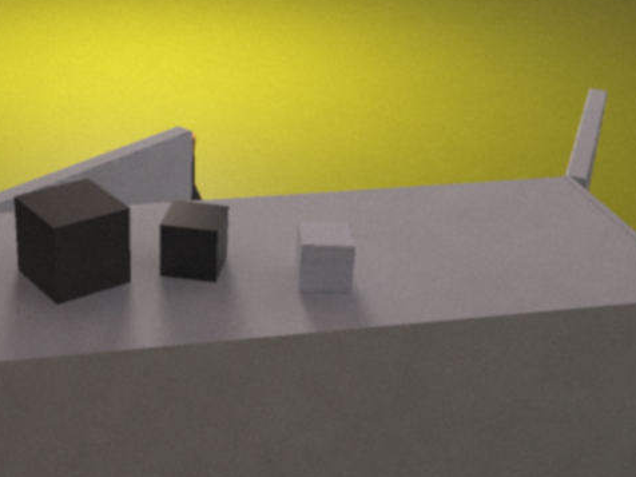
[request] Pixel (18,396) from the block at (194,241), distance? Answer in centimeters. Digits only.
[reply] 12.3
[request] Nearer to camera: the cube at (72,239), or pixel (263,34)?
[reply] cube at (72,239)
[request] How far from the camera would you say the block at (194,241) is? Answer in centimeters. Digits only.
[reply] 59.5
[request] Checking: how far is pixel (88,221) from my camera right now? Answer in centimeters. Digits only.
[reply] 56.5
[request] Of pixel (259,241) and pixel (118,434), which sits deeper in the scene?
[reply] pixel (259,241)
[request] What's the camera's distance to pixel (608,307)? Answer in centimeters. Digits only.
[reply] 61.4
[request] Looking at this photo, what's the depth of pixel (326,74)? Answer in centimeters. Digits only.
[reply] 250.7
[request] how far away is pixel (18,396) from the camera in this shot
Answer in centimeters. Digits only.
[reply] 53.6
